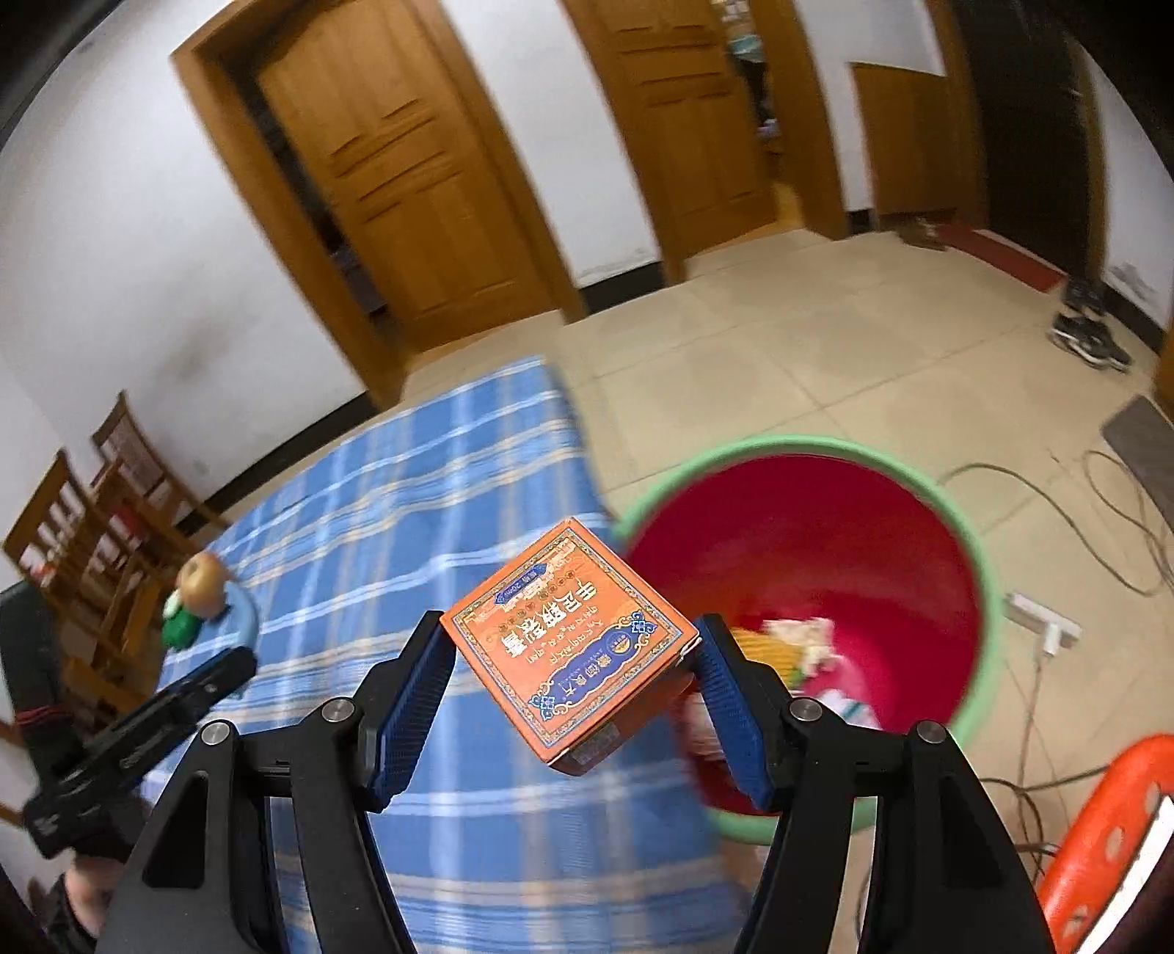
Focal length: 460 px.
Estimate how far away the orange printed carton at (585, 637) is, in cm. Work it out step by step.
Physical size ≈ 4.3 cm
Edges: (499, 705), (650, 586)
Size in the image = √((650 - 499)² + (705 - 586)²) = 192 px
Depth = focal length · physical size / size in the image = 460 · 4.3 / 192 = 10.3 cm
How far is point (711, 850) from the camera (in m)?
0.137
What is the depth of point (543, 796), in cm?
17.3
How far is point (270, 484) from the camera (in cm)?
189.5
